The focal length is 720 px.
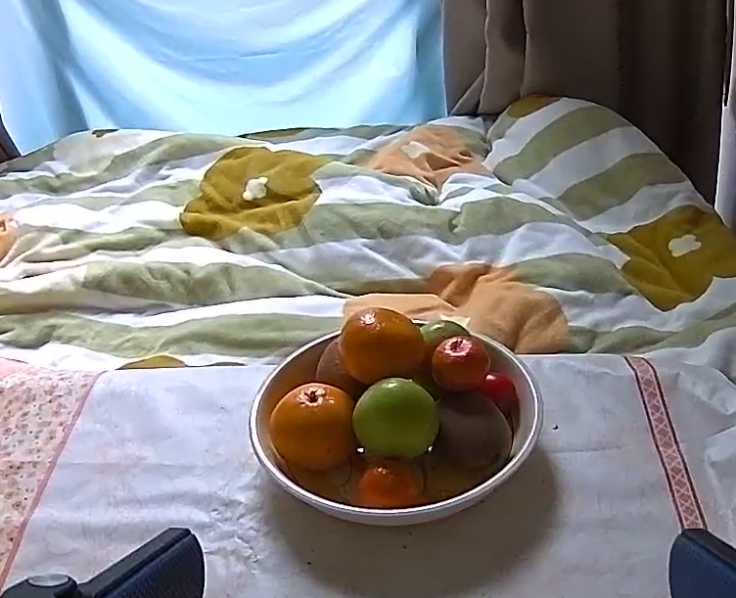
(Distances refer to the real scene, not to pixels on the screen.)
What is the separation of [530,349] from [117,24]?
1.366m

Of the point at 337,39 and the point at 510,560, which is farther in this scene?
the point at 337,39

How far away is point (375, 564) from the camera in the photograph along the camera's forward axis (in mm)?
430

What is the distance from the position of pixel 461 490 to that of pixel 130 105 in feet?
5.223

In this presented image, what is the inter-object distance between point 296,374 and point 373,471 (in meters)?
0.127

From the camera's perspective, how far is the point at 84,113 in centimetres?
177.9

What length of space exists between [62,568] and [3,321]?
2.456 feet

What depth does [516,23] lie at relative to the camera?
1332 millimetres

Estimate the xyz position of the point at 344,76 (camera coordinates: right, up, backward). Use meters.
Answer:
(-0.063, 0.538, -1.716)

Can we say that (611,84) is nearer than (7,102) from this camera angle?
Yes

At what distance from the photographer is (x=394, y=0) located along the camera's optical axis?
5.320ft

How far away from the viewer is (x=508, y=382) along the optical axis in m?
0.515

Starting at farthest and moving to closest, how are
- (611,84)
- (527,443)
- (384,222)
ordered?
(611,84) > (384,222) > (527,443)

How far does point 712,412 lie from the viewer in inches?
19.49

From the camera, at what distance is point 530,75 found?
4.520 feet

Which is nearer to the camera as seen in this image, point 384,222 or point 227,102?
point 384,222

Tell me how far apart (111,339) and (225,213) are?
0.321m

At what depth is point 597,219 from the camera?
116.8 cm

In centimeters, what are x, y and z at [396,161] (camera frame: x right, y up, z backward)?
(5.1, 25.4, -133.8)

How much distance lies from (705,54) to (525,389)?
1221 mm

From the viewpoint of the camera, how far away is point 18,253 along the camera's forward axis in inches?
47.67

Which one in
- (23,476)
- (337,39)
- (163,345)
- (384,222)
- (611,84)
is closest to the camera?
(23,476)

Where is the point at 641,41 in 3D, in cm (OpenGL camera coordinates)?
(57.3, 56.4, -142.5)
